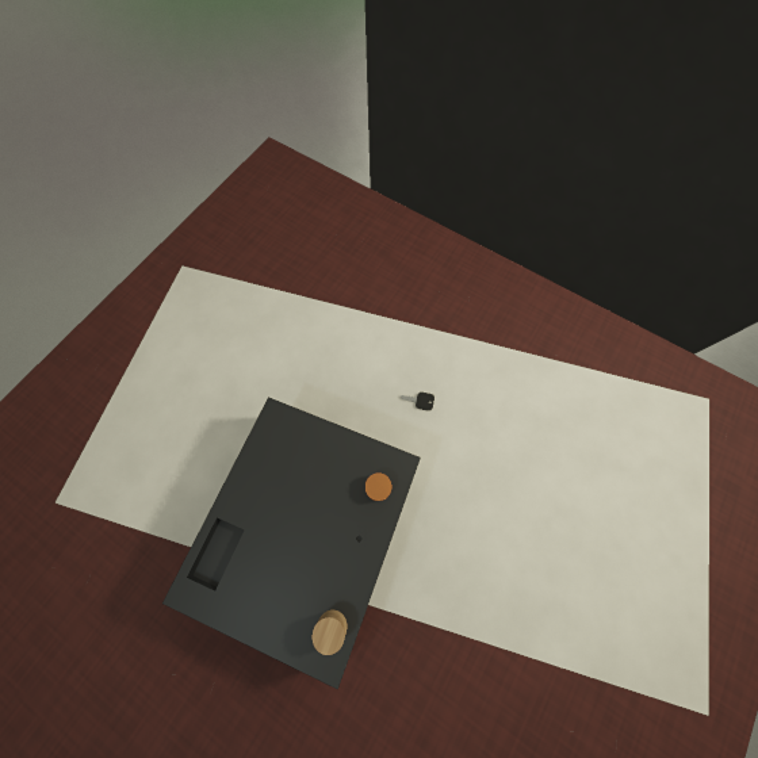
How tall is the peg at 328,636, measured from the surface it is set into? 2.3cm
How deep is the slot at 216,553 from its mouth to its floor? 1.1cm
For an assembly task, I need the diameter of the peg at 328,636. 2.4cm
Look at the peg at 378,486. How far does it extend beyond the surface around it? 1.5cm
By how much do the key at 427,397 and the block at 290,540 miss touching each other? 6.3cm
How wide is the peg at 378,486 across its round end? 2.2cm
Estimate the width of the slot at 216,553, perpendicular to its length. 2.7cm
